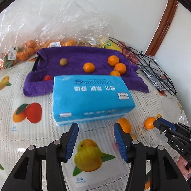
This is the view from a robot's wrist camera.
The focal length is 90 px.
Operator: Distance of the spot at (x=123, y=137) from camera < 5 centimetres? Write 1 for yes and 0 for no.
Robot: 0
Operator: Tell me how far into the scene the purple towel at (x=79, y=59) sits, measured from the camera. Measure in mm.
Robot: The camera is 323 millimetres from the purple towel at (x=79, y=59).
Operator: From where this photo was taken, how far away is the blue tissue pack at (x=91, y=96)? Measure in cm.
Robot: That's 15.1 centimetres.
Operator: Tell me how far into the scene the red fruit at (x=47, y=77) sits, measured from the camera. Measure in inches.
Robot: Somewhere near 7.9 inches.
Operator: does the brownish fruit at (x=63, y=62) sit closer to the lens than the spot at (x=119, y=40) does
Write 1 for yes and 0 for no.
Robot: 1
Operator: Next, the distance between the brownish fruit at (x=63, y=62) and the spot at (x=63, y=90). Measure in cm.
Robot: About 16.2 centimetres.
